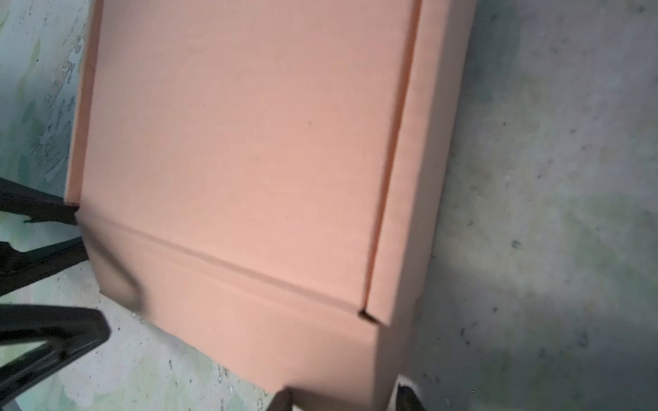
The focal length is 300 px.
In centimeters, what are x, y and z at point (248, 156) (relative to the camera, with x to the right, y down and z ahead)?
(-2.3, -1.3, 9.2)

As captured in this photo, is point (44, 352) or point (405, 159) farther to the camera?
point (44, 352)

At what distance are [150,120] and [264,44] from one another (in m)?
0.057

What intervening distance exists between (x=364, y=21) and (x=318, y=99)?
2.0 cm

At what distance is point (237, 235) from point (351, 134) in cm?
4.4

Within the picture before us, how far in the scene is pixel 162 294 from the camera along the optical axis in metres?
0.120

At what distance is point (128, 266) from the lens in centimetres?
13.0

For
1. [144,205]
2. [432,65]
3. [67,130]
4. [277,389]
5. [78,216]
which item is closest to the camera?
[432,65]

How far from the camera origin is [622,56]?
88 millimetres

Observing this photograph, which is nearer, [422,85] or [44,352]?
[422,85]

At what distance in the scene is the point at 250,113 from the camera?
0.092m

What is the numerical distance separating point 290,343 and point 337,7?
0.084 metres

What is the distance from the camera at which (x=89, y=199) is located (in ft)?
0.460

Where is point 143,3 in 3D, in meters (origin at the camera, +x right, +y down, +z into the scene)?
(-0.071, -0.072, 0.127)

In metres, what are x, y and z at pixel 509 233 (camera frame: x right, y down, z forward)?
(0.056, 0.008, 0.093)

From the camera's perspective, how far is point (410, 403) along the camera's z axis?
3.15 inches

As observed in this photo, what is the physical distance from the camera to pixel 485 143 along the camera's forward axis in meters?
0.101

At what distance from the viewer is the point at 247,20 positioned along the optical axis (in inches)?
3.79

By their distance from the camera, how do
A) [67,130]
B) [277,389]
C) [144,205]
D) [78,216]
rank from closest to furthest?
[277,389] < [144,205] < [78,216] < [67,130]

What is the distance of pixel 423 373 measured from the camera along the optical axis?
9.8 cm

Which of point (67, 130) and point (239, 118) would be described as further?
point (67, 130)

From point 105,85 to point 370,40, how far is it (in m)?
0.124

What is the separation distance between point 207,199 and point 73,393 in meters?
0.199
